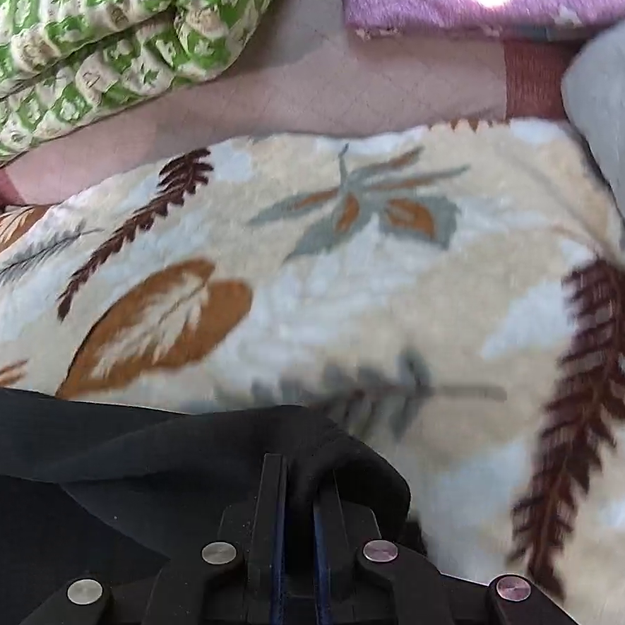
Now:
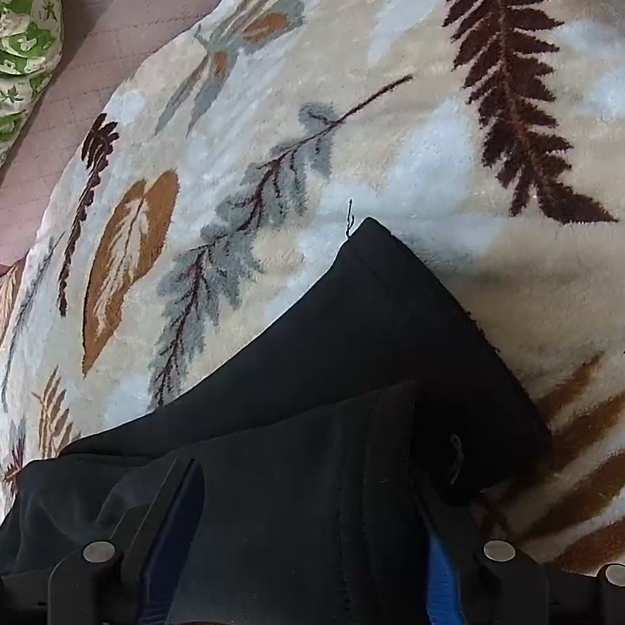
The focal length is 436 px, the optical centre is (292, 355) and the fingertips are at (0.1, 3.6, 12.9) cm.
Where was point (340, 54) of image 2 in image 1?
[461, 318]
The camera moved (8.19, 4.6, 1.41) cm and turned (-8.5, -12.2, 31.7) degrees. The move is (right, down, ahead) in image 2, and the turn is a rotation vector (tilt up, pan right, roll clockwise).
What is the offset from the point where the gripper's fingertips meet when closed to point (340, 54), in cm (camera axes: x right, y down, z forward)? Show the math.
In image 1: (461, 318)
Lens distortion: large, but it has little effect on this depth
Without the rotation = (461, 318) rotated by (8.5, 12.2, -31.7) degrees = (511, 122)
Shift in x = 511 - 340 = 171 px
Pixels from centre = 511 - 292 = 219 px
Depth = (focal length * move right - pixels from centre * move ahead) / shift = (436 * 8.19 - 219 * 1.41) / 171 = (3570.84 - 308.79) / 171 = 3262.05 / 171 = 19.1 cm
Right of the camera ~ 2.6 cm
Down from the camera ~ -16.0 cm
Offset = (right, down, depth) - fingertips = (2.6, -16.0, 19.1) - (0.1, 3.6, 12.9) = (2.5, -19.6, 6.2) cm
Between the fingers? no
